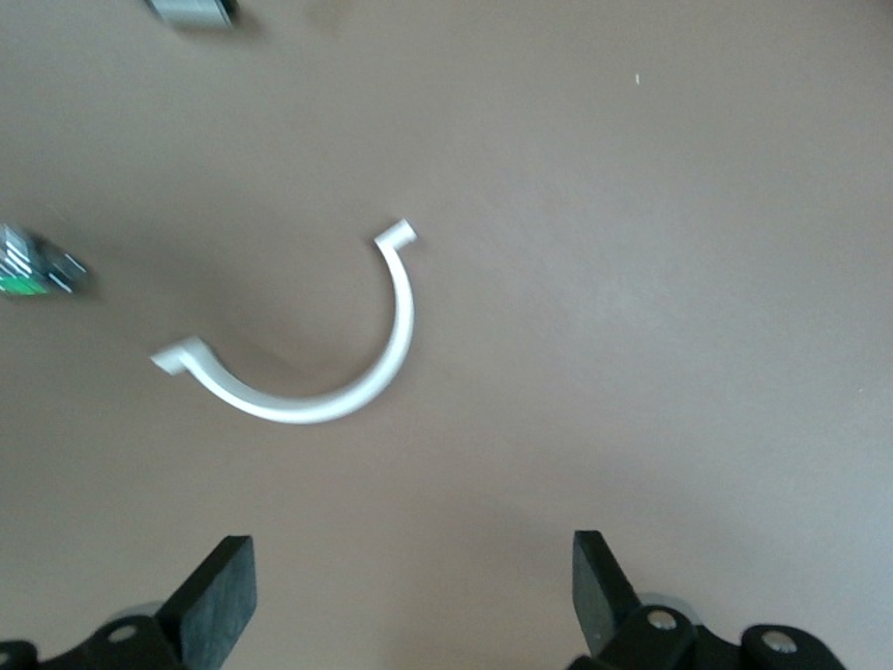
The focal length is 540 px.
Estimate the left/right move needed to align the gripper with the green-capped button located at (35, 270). left 25.6 cm
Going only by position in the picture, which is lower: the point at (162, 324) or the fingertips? the fingertips
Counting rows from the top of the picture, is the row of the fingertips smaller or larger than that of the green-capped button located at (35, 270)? larger
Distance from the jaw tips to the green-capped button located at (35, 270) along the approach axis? 18.8 cm
